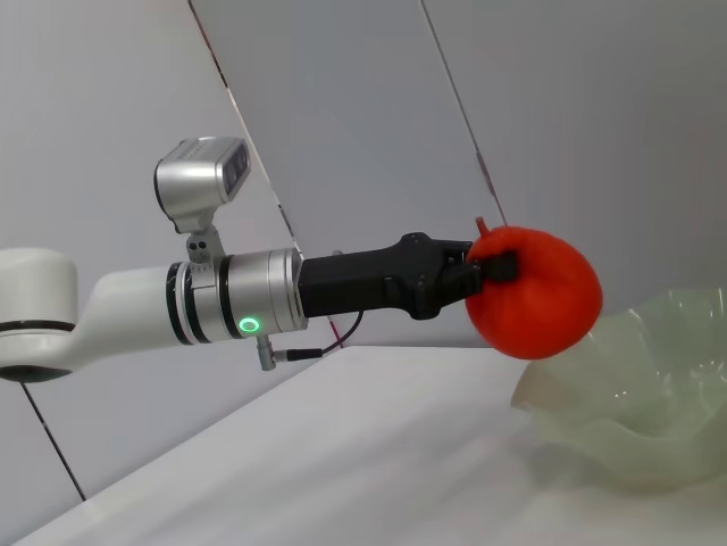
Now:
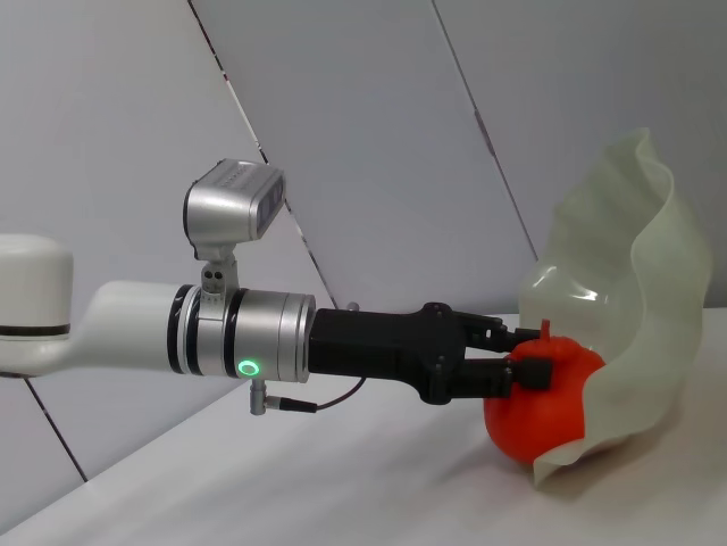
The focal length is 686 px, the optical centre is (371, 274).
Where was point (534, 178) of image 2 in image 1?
[532, 218]
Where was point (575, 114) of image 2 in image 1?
[573, 160]
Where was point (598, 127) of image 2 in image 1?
[594, 174]
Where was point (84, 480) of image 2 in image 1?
[83, 499]
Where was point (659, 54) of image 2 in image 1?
[654, 108]
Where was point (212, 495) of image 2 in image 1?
[211, 519]
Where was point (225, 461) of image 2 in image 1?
[223, 485]
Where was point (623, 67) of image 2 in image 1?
[619, 119]
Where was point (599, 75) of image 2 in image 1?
[596, 125]
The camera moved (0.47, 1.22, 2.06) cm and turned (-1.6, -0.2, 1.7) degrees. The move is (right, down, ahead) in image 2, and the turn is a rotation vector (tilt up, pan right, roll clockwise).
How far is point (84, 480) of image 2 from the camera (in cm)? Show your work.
In image 1: (83, 499)
Lens distortion: small
With the camera's turn undone = (83, 499) rotated by (1.6, 0.2, -1.7) degrees = (95, 486)
Disparity in x = 95 - 84 = 11 px
Pixels from centre = 95 - 371 = -276 px
Depth = (focal length * move right - pixels from centre * move ahead) / disparity = (686 * 0.47 - (-276) * 2.06) / 11 = (322.42 - (-568.56)) / 11 = 890.98 / 11 = 81.0 cm
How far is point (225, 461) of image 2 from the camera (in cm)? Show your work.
In image 1: (223, 485)
Lens distortion: small
With the camera's turn undone = (223, 485) rotated by (1.6, 0.2, -1.7) degrees = (233, 468)
Disparity in x = 233 - 225 = 8 px, too small to triangulate
Estimated depth ≈ 68.4 cm
